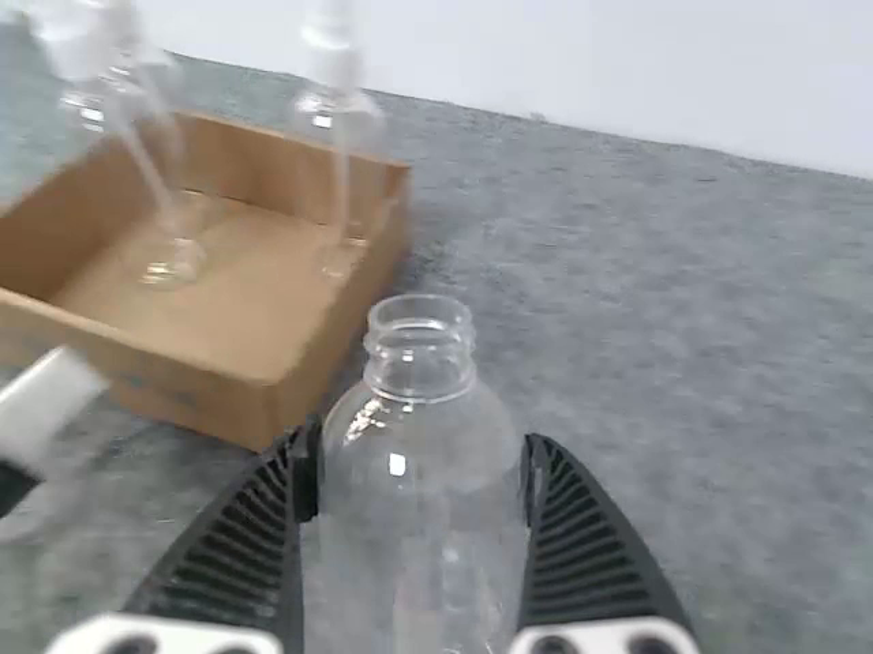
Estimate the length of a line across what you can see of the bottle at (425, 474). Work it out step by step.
True size ~ 3.9 cm
Endpoints: (323, 474), (520, 474)
Size in pixels = 520 - 323 = 197 px
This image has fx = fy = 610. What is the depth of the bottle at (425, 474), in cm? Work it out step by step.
Distance = focal length * true size / size in pixels = 610 * 3.9 / 197 = 12.1 cm
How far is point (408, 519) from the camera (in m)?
0.118
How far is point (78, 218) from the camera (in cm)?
37.9
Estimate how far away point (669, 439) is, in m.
0.338
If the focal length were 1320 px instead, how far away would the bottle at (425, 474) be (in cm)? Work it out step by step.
Distance = focal length * true size / size in pixels = 1320 * 3.9 / 197 = 26.1 cm
